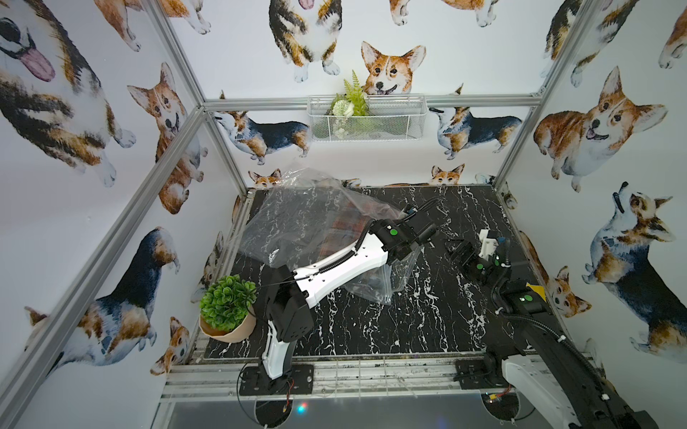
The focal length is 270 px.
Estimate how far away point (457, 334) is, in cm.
83.3
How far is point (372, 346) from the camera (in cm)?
81.1
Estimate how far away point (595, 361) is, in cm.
77.8
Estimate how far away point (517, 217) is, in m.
1.163
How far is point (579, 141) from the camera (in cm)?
83.0
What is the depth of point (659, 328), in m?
0.608
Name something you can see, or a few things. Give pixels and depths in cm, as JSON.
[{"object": "artificial fern with white flower", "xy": [347, 111], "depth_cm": 82.8}]
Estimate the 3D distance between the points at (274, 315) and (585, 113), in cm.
101.8
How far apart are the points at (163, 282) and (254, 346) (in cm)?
31.9
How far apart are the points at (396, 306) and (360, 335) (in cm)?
14.8
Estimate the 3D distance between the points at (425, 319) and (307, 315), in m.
0.522
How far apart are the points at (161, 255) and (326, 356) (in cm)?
55.1
